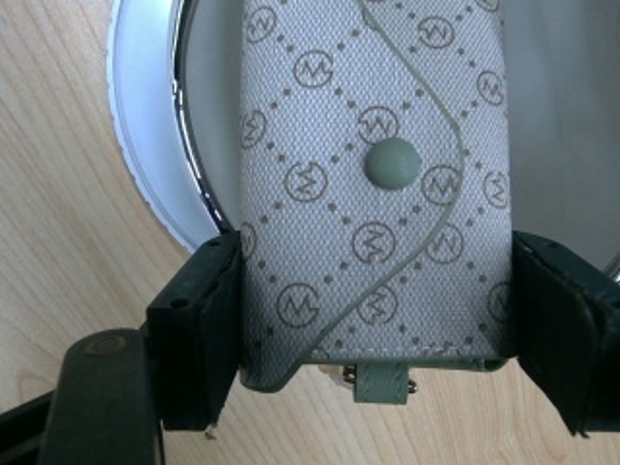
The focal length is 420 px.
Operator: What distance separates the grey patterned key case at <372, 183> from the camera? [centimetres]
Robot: 8.2
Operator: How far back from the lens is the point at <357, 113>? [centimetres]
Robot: 8.3
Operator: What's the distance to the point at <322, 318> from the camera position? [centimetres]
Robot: 8.2
